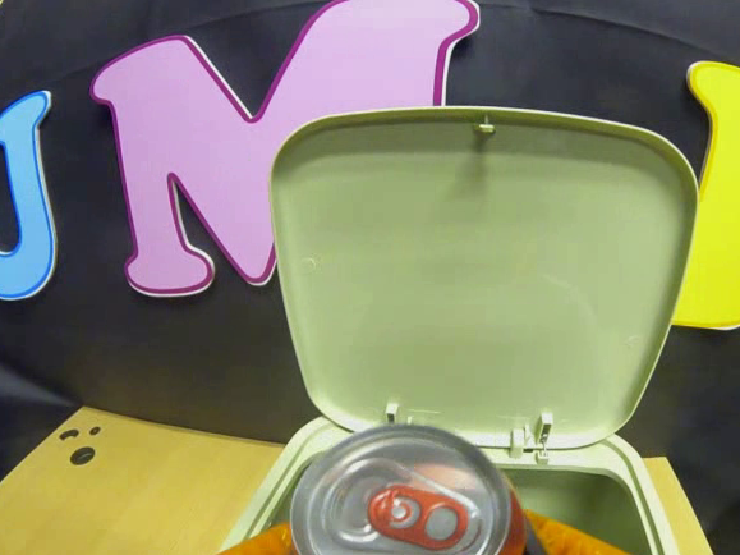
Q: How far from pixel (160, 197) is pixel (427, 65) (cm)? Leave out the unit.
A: 25.8
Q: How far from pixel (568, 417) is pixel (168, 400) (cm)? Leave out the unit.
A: 54.8
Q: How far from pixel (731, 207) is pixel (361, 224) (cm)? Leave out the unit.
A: 31.2
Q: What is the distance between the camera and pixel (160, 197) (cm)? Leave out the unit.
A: 34.3
